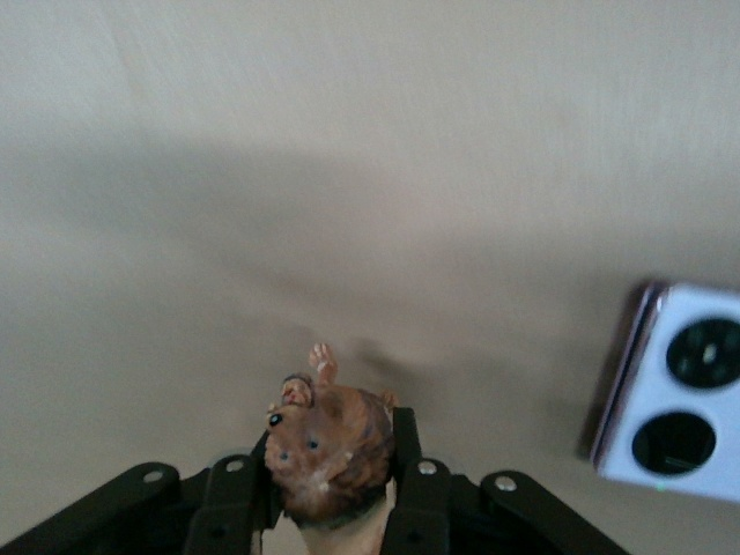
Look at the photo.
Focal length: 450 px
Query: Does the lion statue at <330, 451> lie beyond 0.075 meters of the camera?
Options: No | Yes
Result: Yes
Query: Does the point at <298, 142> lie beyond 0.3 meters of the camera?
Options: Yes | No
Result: No
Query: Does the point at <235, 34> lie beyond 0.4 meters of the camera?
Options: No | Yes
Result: No
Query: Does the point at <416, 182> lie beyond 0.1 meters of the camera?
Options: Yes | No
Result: Yes
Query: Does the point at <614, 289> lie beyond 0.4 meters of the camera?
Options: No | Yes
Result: No
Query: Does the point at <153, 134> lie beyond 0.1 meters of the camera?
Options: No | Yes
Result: Yes
